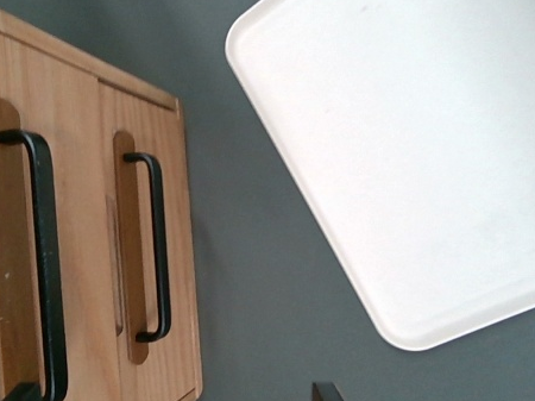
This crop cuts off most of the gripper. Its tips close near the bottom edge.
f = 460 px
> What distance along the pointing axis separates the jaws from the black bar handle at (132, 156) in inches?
10.4
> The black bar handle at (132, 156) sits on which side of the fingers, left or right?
left
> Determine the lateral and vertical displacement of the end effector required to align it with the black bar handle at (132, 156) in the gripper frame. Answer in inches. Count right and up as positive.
(-2.0, 3.5)
